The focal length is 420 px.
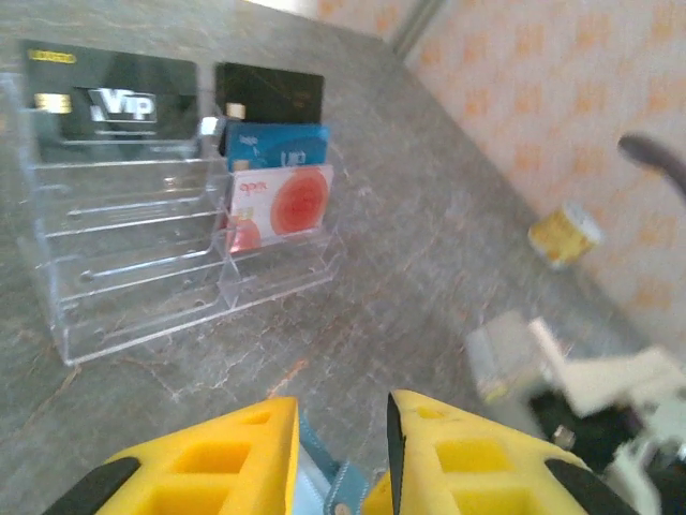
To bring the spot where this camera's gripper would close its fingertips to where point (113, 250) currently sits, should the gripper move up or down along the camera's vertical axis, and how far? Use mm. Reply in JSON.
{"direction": "up", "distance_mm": 39}

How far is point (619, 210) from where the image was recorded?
2.077 feet

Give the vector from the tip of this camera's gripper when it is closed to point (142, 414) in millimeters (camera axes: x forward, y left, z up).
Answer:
(127, 104, -47)

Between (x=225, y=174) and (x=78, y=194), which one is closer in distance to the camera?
(x=78, y=194)

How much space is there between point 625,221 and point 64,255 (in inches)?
27.97

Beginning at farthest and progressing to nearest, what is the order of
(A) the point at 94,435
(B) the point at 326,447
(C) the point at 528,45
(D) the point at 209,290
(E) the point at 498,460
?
1. (C) the point at 528,45
2. (D) the point at 209,290
3. (B) the point at 326,447
4. (A) the point at 94,435
5. (E) the point at 498,460

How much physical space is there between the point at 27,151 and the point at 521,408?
0.230 m

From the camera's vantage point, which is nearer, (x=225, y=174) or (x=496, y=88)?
(x=225, y=174)

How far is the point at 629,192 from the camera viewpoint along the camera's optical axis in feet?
2.032

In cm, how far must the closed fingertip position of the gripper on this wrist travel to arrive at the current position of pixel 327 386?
20.1

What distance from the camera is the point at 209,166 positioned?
26.5cm

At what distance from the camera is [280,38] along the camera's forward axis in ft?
1.919

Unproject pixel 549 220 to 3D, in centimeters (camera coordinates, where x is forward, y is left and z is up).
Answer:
(57.9, -29.2, 5.3)

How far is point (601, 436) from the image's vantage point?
0.121 meters

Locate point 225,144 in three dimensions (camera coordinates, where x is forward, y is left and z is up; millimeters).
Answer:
(261, 70, 71)

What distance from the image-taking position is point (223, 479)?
0.060 m

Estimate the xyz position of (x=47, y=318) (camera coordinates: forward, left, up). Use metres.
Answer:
(0.225, 0.156, -0.032)

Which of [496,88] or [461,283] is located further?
[496,88]

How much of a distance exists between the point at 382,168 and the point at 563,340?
289 millimetres

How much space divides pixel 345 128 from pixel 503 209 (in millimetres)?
267

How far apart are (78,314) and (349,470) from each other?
0.176 m

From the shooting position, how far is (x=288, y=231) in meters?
0.315

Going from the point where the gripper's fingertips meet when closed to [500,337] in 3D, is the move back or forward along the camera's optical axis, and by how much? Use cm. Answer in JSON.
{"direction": "forward", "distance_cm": 6.1}

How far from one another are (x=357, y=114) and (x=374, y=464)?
43.6 cm

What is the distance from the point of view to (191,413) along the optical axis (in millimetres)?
233

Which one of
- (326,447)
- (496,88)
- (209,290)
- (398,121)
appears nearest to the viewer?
(326,447)

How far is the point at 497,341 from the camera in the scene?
0.152 metres
